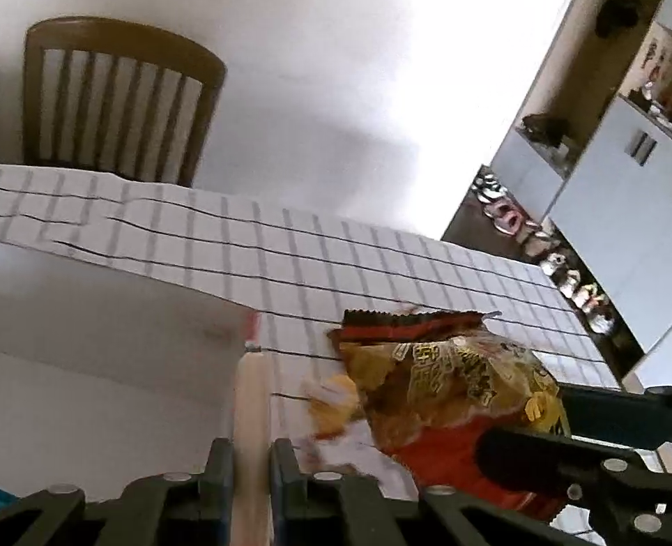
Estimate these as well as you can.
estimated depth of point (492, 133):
1.35 m
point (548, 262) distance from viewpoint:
2.53 m
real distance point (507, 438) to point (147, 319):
0.24 m
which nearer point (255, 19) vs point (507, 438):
point (507, 438)
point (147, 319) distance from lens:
0.32 m
